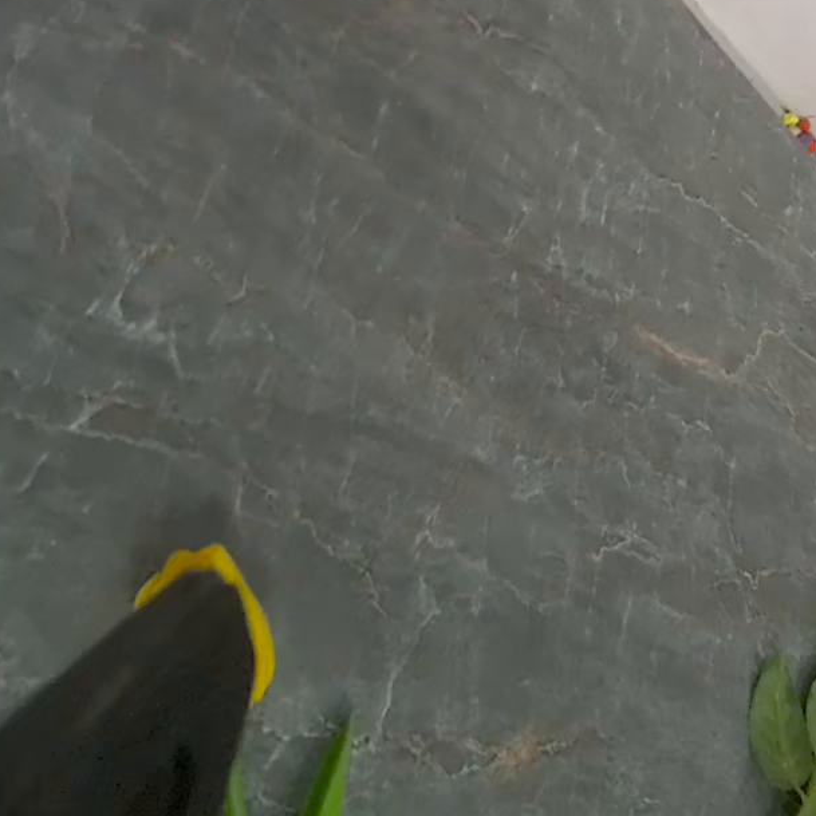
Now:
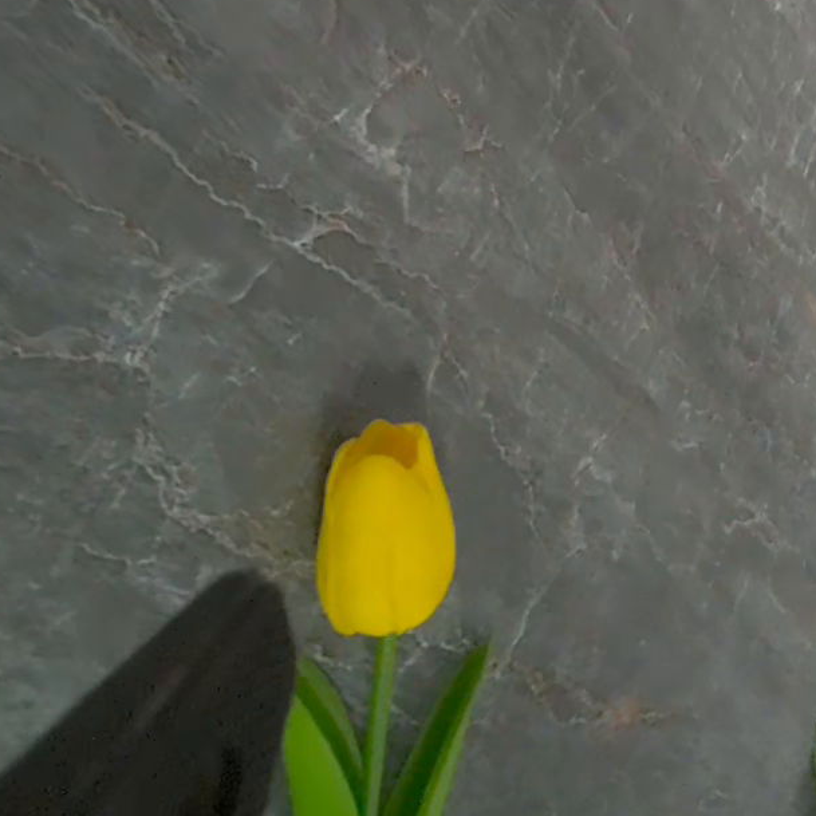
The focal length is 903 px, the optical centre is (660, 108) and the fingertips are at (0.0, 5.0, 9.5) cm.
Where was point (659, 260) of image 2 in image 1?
[459, 339]
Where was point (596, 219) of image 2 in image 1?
[381, 322]
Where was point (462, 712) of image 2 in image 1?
[331, 792]
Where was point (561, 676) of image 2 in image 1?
[442, 732]
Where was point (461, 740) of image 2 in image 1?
[344, 815]
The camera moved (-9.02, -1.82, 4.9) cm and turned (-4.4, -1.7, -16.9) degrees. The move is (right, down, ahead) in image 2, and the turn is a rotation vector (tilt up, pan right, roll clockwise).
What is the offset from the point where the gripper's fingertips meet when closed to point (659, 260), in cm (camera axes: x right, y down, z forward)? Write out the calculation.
In image 1: (459, 339)
Lens distortion: small
Without the rotation = (459, 339) rotated by (4.4, 1.7, 16.9) degrees = (442, 203)
Shift in x = 442 - 659 = -217 px
Pixels from centre = 442 - 660 = -218 px
Depth = (focal length * move right - pixels from centre * move ahead) / shift = (903 * (-9.02) - (-218) * 4.9) / (-217) = (-8145.06 - (-1068.2)) / (-217) = -7076.86 / (-217) = 32.6 cm
Right of the camera ~ 0.0 cm
Down from the camera ~ 5.1 cm
From the fingertips = (right, down, depth) - fingertips = (0.0, 5.1, 32.6) - (0.0, 5.0, 9.5) = (0.0, 0.1, 23.1) cm
If I closed now, would that point be between the fingertips? no
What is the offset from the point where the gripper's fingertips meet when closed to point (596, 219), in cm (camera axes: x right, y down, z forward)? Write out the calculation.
In image 1: (381, 322)
Lens distortion: small
Without the rotation = (381, 322) rotated by (4.4, 1.7, 16.9) degrees = (374, 165)
Shift in x = 374 - 596 = -222 px
Pixels from centre = 374 - 660 = -286 px
Depth = (focal length * move right - pixels from centre * move ahead) / shift = (903 * (-9.02) - (-286) * 4.9) / (-222) = (-8145.06 - (-1401.4)) / (-222) = -6743.66 / (-222) = 30.4 cm
Right of the camera ~ -2.1 cm
Down from the camera ~ 3.5 cm
From the fingertips = (right, down, depth) - fingertips = (-2.1, 3.5, 30.4) - (0.0, 5.0, 9.5) = (-2.1, -1.5, 20.9) cm
If I closed now, would that point be between the fingertips? no
